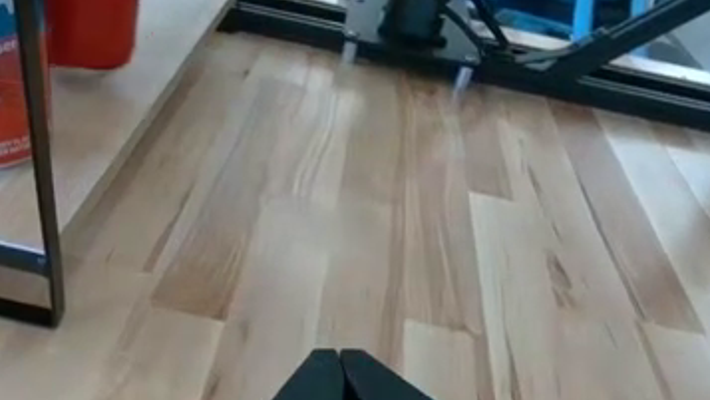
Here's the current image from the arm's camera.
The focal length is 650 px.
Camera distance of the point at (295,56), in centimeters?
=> 59.2cm.
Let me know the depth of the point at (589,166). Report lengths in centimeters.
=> 53.7cm.
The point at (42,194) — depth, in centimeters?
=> 23.1cm.
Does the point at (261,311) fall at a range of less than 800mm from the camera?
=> Yes.
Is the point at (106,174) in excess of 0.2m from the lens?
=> Yes.
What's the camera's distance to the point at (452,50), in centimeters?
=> 61.8cm.
